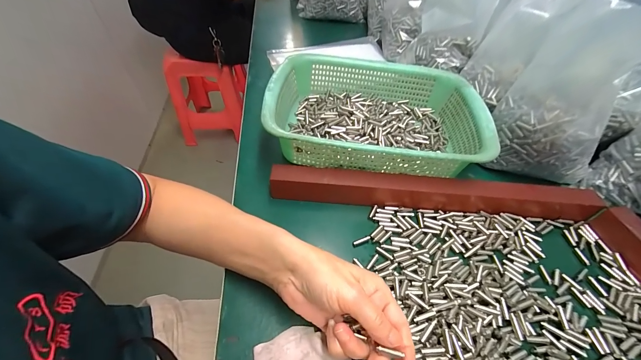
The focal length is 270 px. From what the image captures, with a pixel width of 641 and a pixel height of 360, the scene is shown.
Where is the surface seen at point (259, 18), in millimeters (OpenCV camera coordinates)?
(-181, -474, 807)

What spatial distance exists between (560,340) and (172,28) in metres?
1.38

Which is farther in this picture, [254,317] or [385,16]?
[385,16]

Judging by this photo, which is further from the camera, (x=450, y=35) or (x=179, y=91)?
(x=179, y=91)

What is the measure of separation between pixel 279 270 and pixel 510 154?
0.34 meters

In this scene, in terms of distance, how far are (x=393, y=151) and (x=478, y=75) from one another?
23.6 centimetres

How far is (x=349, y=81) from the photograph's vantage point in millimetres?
477

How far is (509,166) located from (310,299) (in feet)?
1.11

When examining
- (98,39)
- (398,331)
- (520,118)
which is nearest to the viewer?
(398,331)

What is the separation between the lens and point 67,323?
0.704ft

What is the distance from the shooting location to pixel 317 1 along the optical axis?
28.82 inches

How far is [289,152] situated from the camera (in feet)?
1.17

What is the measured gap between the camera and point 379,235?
0.32m

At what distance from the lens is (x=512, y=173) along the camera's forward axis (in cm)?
39.5

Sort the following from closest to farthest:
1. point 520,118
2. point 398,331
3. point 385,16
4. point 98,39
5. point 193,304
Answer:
point 398,331 → point 520,118 → point 193,304 → point 385,16 → point 98,39

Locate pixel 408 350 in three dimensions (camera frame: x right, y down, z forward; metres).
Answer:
(0.066, 0.129, 0.206)

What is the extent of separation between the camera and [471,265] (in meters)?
0.30

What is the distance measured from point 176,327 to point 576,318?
48.8 cm

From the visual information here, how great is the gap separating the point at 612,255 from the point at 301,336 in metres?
0.36

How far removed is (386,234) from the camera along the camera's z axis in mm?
321

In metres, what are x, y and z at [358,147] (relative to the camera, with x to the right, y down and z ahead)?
(0.043, -0.037, 0.311)

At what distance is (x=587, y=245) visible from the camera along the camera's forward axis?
324 millimetres

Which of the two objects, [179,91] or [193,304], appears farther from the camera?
[179,91]
